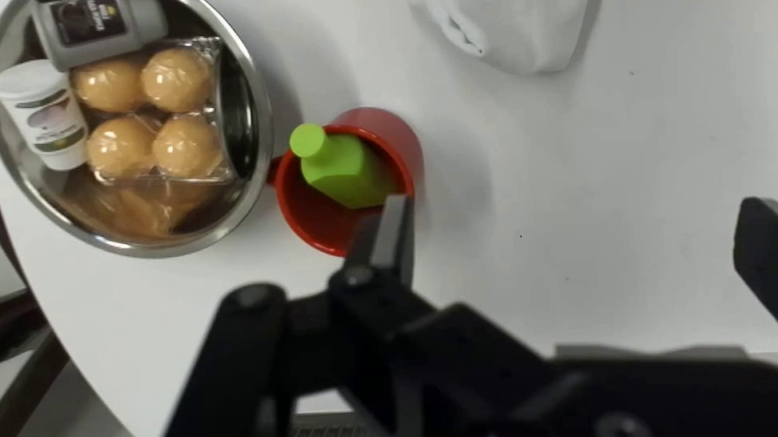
From the image, estimate how long the white tub really is.
Maybe 3.1 in.
Measure the metal bowl located at (139,250) to the grey bottle located at (96,30), straight line.
Close to 6.0 in.
